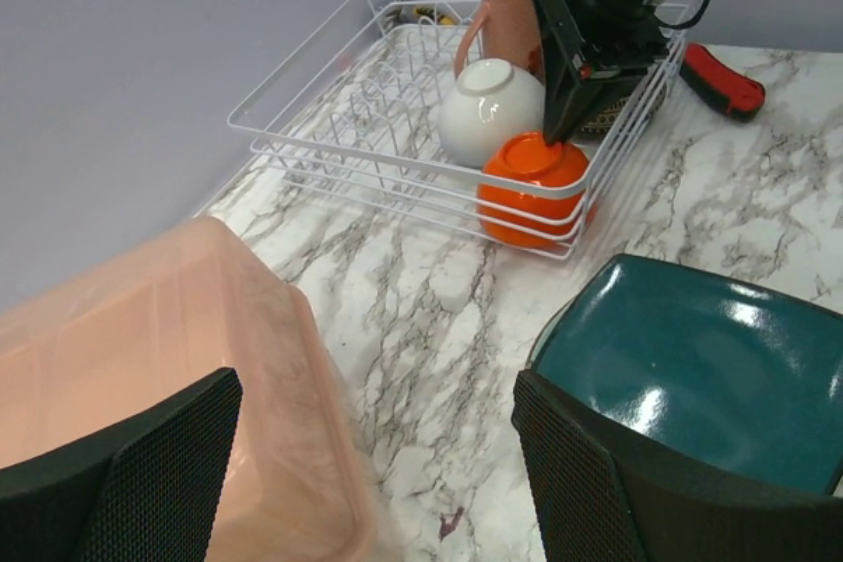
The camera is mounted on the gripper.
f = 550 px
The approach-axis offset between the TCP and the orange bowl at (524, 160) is 313 millimeters.
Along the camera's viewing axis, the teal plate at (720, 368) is 361 millimeters out.
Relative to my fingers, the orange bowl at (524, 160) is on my right.
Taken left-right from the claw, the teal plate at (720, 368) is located 220 millimeters right.
